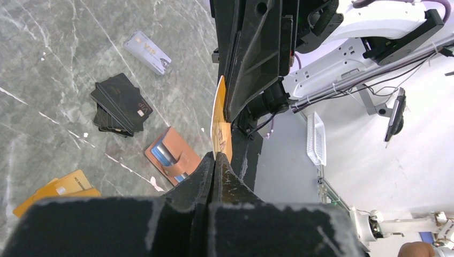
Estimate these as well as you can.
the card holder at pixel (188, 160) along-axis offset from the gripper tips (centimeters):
14.0
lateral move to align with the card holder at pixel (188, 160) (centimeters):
left: 6.4
